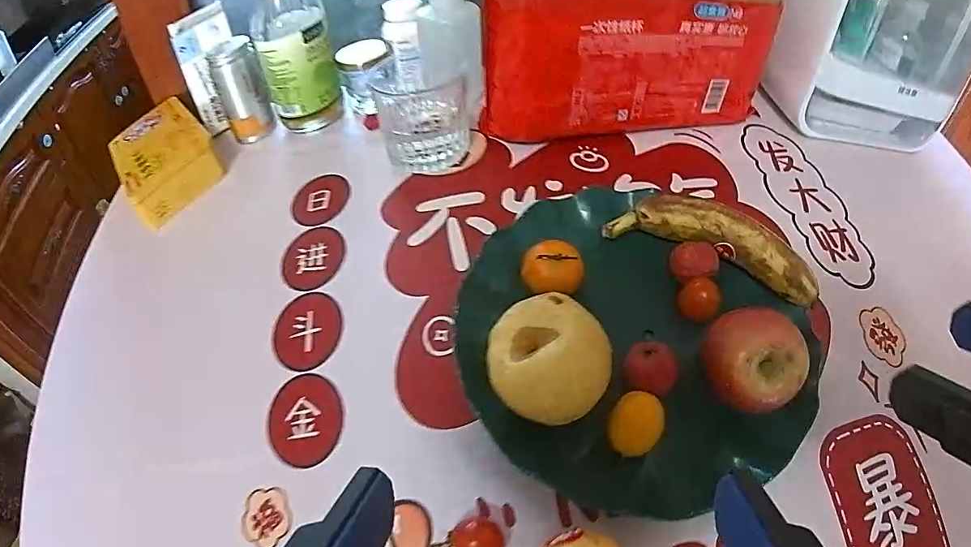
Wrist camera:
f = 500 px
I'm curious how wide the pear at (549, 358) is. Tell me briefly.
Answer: The width across the pear at (549, 358) works out to 7.1 cm.
